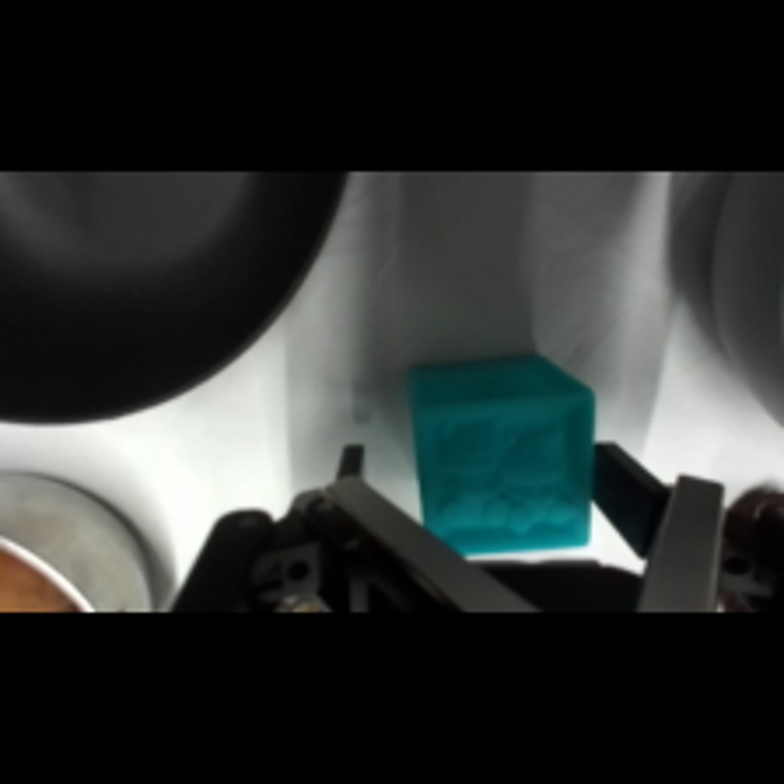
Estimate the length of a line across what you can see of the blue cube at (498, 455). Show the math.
True size ≈ 5.7 cm
Opposite edges: (418, 462), (592, 448)
Size in pixels = √((592 - 418)² + (462 - 448)²) = 175 px
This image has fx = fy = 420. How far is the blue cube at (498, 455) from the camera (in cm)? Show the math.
Distance = focal length · true size / size in pixels = 420 · 5.7 / 175 = 13.7 cm
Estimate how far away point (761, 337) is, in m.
0.12
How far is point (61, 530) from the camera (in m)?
0.16
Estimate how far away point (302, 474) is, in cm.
19.0
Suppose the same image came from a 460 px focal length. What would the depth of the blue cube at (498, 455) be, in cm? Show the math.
Distance = focal length · true size / size in pixels = 460 · 5.7 / 175 = 15.0 cm
